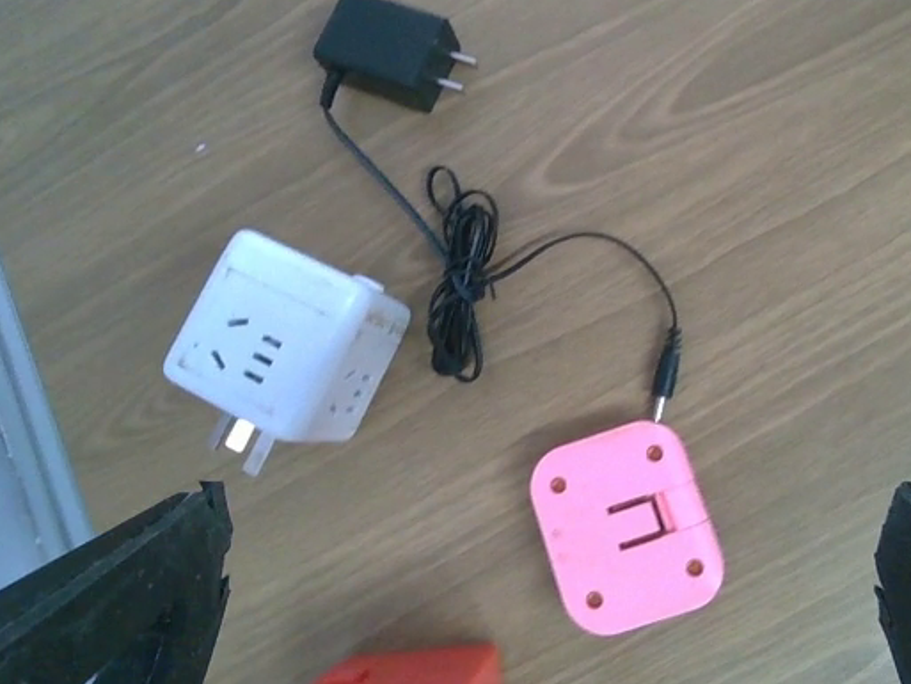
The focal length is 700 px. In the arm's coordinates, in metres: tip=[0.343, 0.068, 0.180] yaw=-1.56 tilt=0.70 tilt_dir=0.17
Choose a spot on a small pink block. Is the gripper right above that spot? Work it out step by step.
Small pink block: at (627, 532)
Going straight down, the gripper lands at: (609, 484)
Offset right in the picture ≈ 0.006 m
Offset up in the picture ≈ -0.015 m
Picture right, in the arm's axes = (cos(yaw), sin(yaw)) = (cos(-1.56), sin(-1.56)) = (0.011, -1.000)
Picture up, in the arm's axes = (-sin(yaw), cos(yaw)) = (1.000, 0.011)
Move = offset right × picture right + offset up × picture up = 0.006 × (0.011, -1.000) + (-0.015) × (1.000, 0.011) = (-0.015, -0.006) m
Target = tip + move = (0.343, 0.068) + (-0.015, -0.006) = (0.328, 0.062) m
Length of the move = √((-0.015)² + (-0.006)²) = 0.016 m
Lined up (within 0.02 m)? 0.016 < 0.02, so yes
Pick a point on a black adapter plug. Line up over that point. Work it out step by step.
Black adapter plug: at (388, 48)
Going straight down, the gripper lands at: (609, 484)
Offset right in the picture ≈ -0.082 m
Offset up in the picture ≈ 0.171 m
Picture right, in the arm's axes = (cos(yaw), sin(yaw)) = (cos(-1.56), sin(-1.56)) = (0.011, -1.000)
Picture up, in the arm's axes = (-sin(yaw), cos(yaw)) = (1.000, 0.011)
Move = offset right × picture right + offset up × picture up = -0.082 × (0.011, -1.000) + 0.171 × (1.000, 0.011) = (0.170, 0.084) m
Target = tip + move = (0.343, 0.068) + (0.170, 0.084) = (0.513, 0.152) m
Length of the move = √(0.170² + 0.084²) = 0.190 m
Lined up before moving (within 0.02 m)? 0.190 ≥ 0.02, so no
